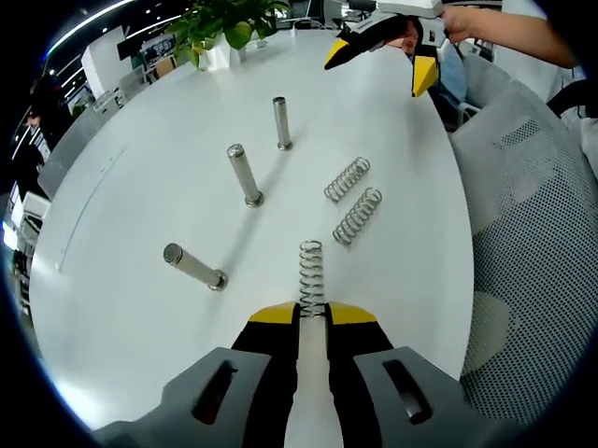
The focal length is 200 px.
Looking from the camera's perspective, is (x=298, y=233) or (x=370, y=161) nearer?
(x=298, y=233)

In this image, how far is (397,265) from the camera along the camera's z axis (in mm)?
137

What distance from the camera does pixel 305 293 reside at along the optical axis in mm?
131

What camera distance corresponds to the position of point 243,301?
129 millimetres

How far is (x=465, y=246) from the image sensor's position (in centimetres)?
13.9

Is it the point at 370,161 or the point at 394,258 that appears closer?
the point at 394,258

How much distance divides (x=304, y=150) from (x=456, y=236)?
0.584 ft

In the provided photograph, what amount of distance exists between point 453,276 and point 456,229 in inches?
1.91

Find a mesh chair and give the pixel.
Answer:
(523, 186)

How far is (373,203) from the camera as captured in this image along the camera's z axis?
0.542 ft

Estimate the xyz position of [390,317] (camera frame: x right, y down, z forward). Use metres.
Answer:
(0.059, 0.070, 0.118)

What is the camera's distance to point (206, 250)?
150 millimetres

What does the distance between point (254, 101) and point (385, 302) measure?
12.98 inches

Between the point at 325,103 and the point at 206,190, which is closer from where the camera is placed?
the point at 206,190

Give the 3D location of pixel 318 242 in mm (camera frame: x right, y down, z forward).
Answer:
(9, 18, 150)

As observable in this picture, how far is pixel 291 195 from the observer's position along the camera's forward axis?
0.17 metres

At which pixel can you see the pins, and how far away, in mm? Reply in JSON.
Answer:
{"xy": [206, 273], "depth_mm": 115}

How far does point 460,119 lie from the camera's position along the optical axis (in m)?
0.80

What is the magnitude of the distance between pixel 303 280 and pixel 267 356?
3.07 inches
